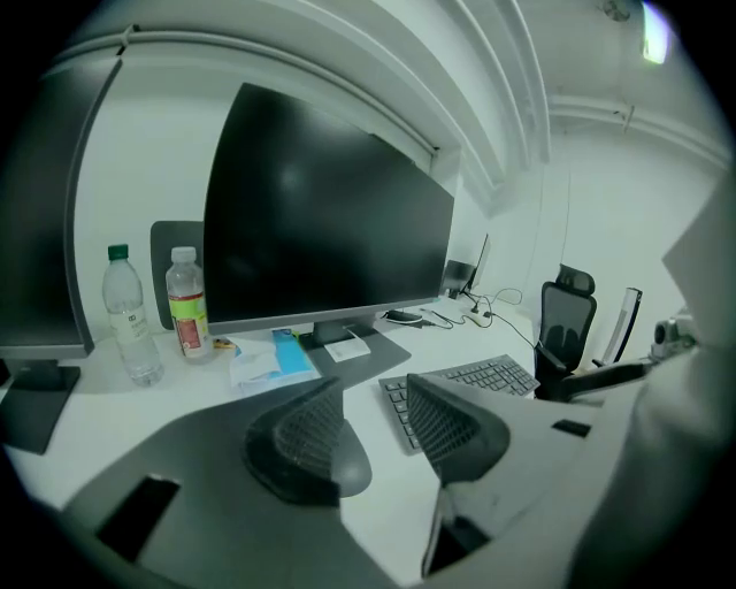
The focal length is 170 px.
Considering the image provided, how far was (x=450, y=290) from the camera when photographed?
44.71 inches

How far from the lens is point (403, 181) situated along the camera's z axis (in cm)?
29.8

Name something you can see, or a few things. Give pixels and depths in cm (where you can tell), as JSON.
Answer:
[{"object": "mouse", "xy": [351, 475]}, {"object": "keyboard", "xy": [483, 374], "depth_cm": 33.3}]

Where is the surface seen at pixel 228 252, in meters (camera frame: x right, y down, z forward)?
(-0.160, -0.046, 0.160)

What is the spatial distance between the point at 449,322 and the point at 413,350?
1.009ft

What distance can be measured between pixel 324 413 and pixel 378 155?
34.4 centimetres

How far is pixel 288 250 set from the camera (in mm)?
206

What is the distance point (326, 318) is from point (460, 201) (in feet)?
4.09

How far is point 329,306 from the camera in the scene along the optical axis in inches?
10.59

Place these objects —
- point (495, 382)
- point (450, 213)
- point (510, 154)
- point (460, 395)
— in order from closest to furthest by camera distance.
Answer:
point (460, 395), point (495, 382), point (450, 213), point (510, 154)

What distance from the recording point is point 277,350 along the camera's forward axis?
0.800 ft

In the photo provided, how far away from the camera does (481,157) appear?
3.603ft

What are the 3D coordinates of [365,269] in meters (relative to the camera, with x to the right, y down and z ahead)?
(-0.010, -0.041, 0.296)

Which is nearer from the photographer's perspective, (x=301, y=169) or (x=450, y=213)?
(x=301, y=169)

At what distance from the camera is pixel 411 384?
94 mm

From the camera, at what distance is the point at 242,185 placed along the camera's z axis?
149mm

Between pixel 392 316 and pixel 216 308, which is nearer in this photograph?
pixel 216 308

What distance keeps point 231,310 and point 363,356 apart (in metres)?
0.27
